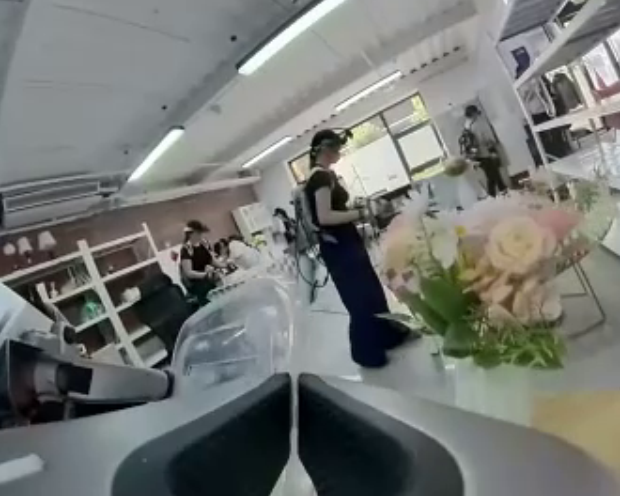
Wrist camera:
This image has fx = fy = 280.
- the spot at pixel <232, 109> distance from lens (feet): 11.5
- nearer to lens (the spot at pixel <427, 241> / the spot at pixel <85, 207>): spot at pixel <427, 241>
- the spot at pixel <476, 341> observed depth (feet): 0.6
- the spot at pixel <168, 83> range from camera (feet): 7.8
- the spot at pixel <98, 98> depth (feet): 6.6
